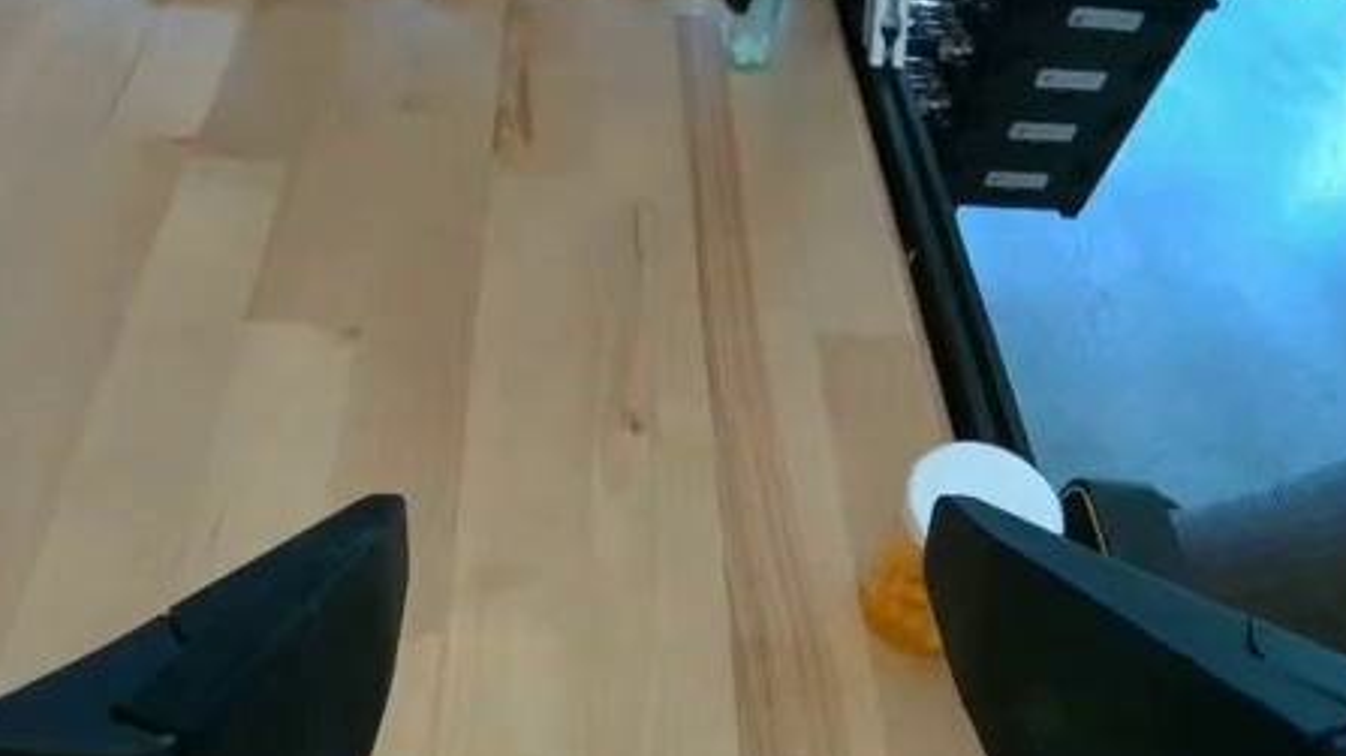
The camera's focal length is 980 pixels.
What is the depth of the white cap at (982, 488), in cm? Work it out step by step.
Real size: about 4.5 cm
Endpoints: (906, 494), (1050, 484)
Apparent size = sqrt((1050 - 906)^2 + (494 - 484)^2) = 144 px
Distance from the camera = focal length * real size / apparent size = 980 * 4.5 / 144 = 30.6 cm
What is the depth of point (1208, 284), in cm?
157.7
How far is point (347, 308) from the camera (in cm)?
40.5
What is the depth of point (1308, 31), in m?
2.080
